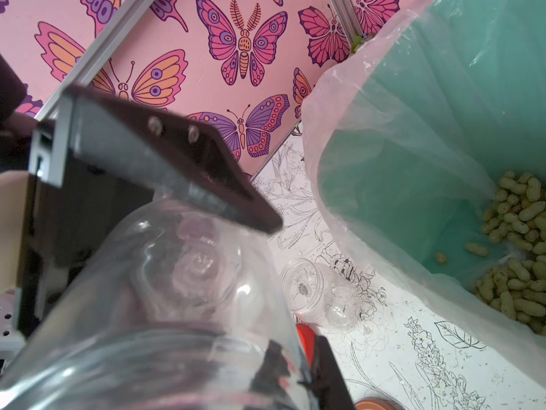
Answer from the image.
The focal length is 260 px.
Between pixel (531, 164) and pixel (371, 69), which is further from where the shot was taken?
pixel (531, 164)

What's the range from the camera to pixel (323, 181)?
18.4cm

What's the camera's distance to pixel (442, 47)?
20.6cm

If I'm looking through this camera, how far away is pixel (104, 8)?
49.9cm

